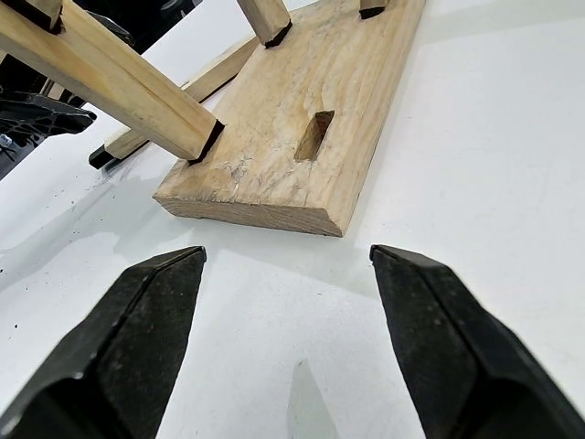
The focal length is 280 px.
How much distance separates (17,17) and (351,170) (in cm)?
16.8

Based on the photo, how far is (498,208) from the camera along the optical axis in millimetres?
115

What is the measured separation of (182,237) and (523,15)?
26.2 centimetres

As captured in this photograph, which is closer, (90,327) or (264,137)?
(90,327)

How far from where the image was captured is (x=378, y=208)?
5.48 inches

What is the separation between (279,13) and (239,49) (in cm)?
7.5

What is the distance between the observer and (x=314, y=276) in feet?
0.445

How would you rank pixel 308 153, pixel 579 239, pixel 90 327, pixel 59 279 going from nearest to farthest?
pixel 90 327 < pixel 579 239 < pixel 308 153 < pixel 59 279

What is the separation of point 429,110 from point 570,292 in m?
0.114

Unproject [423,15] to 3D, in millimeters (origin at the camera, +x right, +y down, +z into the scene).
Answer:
(103, -170, 211)

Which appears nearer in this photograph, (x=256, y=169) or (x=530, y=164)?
(x=530, y=164)

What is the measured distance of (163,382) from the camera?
70 mm

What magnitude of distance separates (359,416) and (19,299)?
31.5cm

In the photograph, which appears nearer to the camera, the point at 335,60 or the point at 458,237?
the point at 458,237

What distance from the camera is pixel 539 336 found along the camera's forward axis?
0.090 m

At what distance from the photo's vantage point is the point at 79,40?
13.8 cm

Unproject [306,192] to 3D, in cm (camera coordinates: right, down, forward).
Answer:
(0.8, -2.1, 13.1)

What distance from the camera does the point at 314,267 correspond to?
5.45 inches

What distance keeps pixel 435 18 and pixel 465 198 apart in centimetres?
16.6

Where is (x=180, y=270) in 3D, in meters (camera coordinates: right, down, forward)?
(-0.032, 0.010, 0.080)

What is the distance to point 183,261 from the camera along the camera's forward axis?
0.271 feet

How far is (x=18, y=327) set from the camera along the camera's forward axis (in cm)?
22.9

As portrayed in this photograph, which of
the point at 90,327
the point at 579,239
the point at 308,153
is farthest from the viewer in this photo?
the point at 308,153
